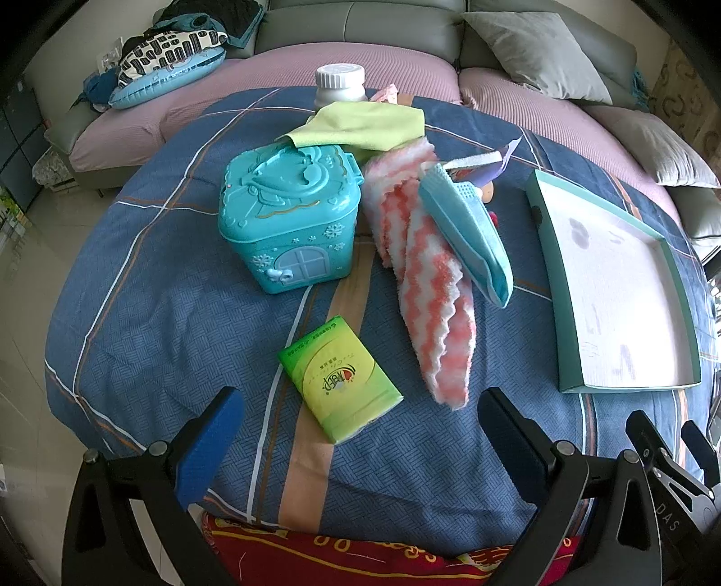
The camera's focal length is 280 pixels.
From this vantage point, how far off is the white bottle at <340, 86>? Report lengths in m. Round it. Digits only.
0.21
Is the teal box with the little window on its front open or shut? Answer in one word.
Shut
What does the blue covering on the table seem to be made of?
It seems to be made of woven fabric.
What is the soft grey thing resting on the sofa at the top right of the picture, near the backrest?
A grey cushion
